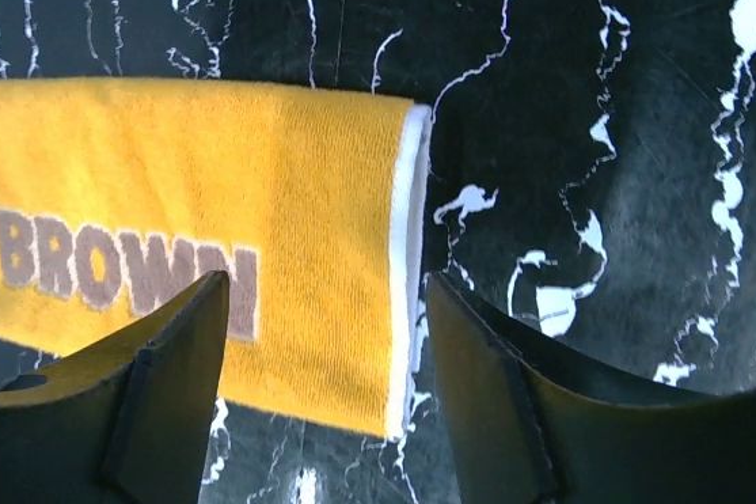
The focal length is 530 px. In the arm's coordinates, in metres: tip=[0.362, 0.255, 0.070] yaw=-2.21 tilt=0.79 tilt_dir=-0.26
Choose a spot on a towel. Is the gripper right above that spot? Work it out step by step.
Towel: pixel (87, 196)
Going straight down, the gripper lands at: (363, 258)
Gap right in the image ≈ -0.118 m
Gap up in the image ≈ 0.017 m
Image right, in the arm's axes = (cos(yaw), sin(yaw)) = (cos(-2.21), sin(-2.21)) = (-0.597, -0.803)
Image up, in the arm's axes = (-sin(yaw), cos(yaw)) = (0.803, -0.597)
Move = gap right × image right + gap up × image up = -0.118 × (-0.597, -0.803) + 0.017 × (0.803, -0.597) = (0.084, 0.085) m
Goal = tip + move = (0.362, 0.255) + (0.084, 0.085) = (0.446, 0.340) m
Distance to move = √(0.084² + 0.085²) = 0.120 m
Lined up (within 0.02 m)? 0.120 ≥ 0.02, so no
